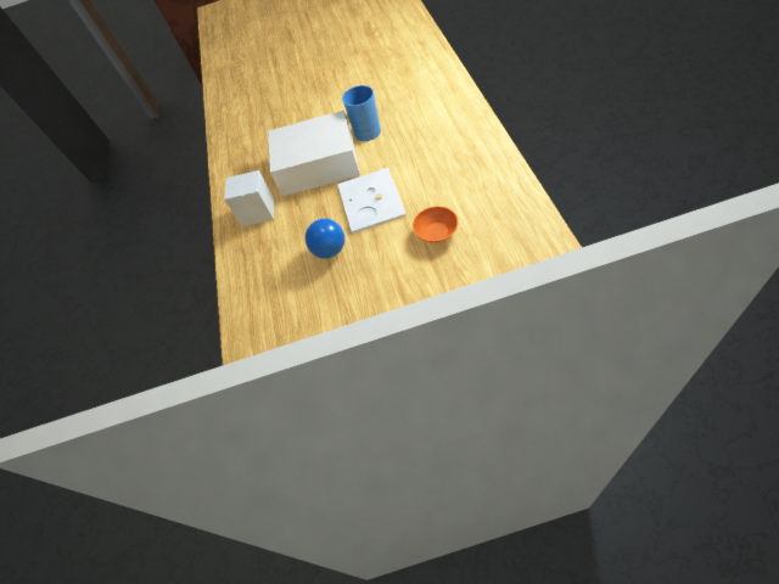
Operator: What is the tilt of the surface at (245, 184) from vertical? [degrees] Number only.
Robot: 90
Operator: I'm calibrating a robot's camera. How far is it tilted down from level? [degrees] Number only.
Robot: 55
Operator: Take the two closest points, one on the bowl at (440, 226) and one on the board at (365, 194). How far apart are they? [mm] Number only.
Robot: 37
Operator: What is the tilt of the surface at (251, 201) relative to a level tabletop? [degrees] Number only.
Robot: 90
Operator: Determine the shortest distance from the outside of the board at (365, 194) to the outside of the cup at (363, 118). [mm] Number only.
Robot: 108
